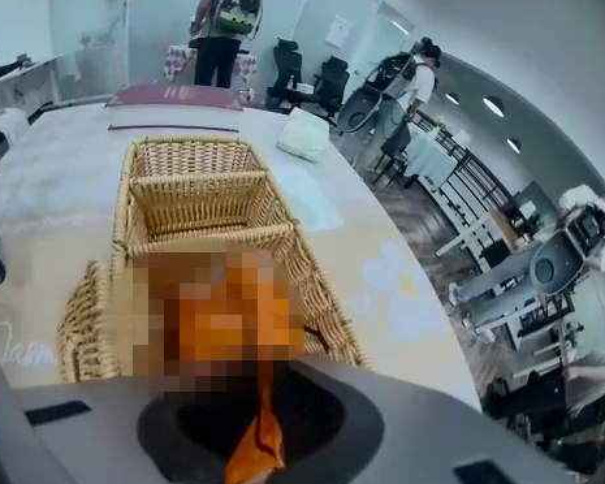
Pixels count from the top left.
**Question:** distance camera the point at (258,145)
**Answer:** 38.6 cm

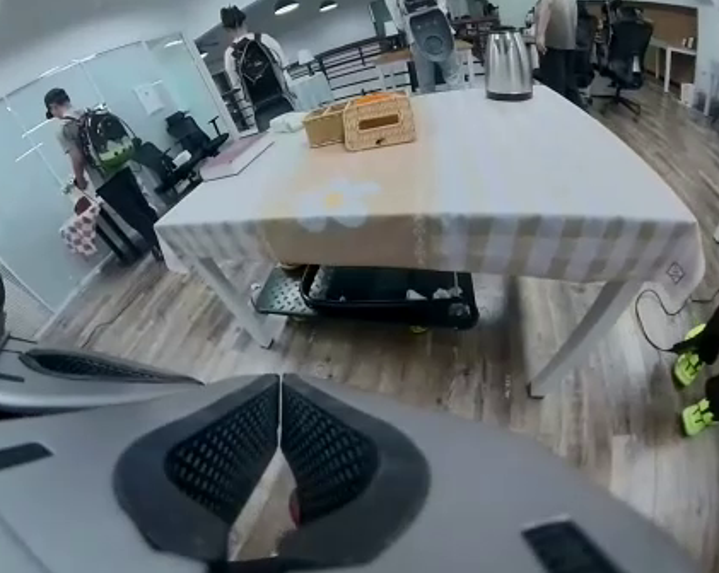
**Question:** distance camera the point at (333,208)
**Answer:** 44.7 cm

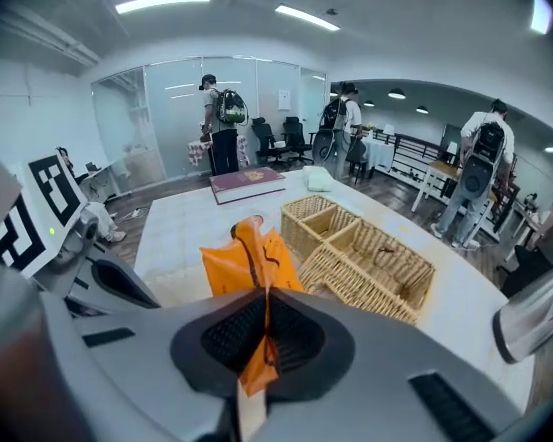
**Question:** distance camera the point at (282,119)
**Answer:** 320.0 cm

